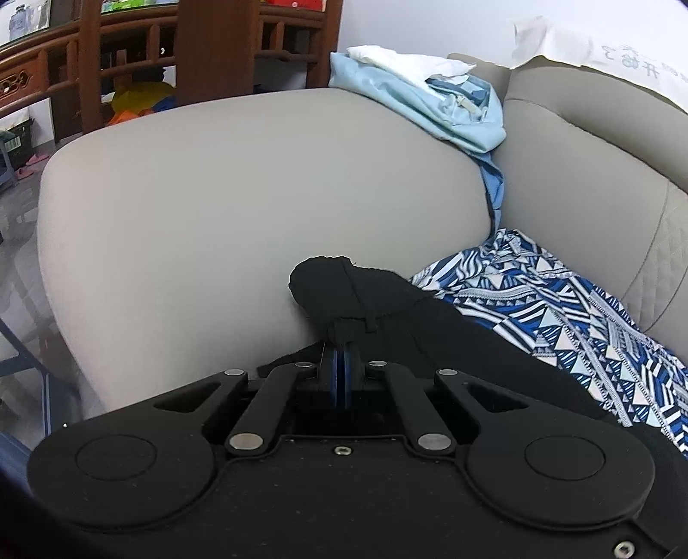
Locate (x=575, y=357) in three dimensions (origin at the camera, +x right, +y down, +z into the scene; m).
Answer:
(0.244, 0.092, 0.261)

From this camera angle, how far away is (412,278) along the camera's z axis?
330 mm

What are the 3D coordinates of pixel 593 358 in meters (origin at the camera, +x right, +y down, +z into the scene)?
(0.280, 0.100, 0.265)

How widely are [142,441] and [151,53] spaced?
0.92 meters

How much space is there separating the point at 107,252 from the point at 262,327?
12.9 centimetres

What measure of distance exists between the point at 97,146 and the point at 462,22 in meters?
0.93

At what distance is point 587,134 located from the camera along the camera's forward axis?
0.38 metres

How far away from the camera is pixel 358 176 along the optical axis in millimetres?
318

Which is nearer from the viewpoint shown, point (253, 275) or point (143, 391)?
point (143, 391)

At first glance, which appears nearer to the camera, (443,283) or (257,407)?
(257,407)

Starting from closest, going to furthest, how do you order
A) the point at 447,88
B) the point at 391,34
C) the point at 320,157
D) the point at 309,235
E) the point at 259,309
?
the point at 259,309 → the point at 309,235 → the point at 320,157 → the point at 447,88 → the point at 391,34

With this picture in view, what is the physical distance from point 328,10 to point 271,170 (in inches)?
16.20

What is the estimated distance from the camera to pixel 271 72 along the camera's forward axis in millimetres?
1043

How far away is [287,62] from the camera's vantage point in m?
1.01

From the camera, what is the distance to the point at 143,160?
0.22m

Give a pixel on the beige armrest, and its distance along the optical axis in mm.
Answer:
(258, 194), 256 mm

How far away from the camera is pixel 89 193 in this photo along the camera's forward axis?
188 mm

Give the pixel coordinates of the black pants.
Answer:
(451, 343)

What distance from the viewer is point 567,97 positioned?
0.39 metres
